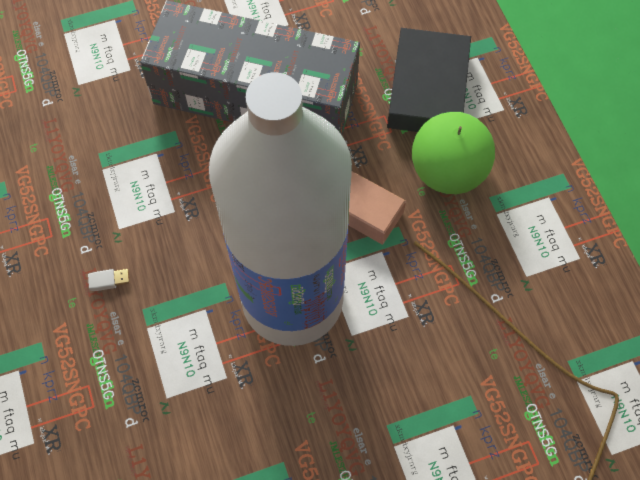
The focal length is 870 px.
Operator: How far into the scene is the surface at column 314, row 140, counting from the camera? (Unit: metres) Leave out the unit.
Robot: 0.494
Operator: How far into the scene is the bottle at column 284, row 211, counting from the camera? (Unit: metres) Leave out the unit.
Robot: 0.507
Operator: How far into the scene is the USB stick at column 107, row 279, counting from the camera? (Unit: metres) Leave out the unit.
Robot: 0.744
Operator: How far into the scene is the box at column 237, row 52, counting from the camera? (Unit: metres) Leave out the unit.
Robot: 0.767
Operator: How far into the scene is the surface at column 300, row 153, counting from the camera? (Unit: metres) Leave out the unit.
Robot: 0.487
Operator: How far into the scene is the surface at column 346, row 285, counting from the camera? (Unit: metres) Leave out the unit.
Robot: 0.751
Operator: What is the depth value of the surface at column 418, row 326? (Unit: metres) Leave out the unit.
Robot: 0.735
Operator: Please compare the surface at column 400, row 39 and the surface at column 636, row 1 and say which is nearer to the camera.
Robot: surface at column 400, row 39
